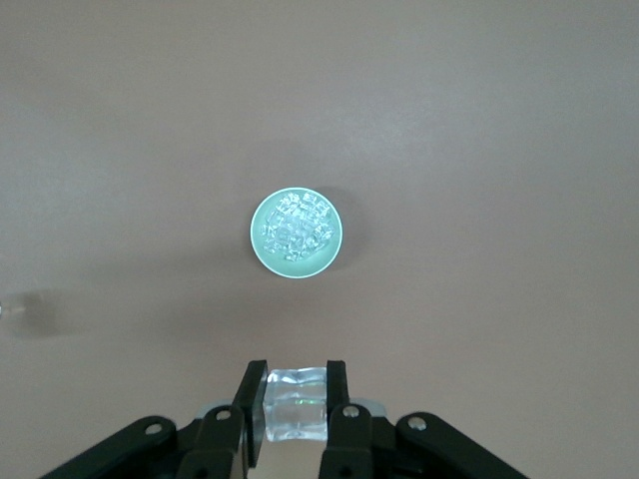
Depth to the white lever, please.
not in view
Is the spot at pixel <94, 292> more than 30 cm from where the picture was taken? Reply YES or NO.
YES
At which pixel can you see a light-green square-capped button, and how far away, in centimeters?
not visible
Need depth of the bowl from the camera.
approx. 58.1 cm
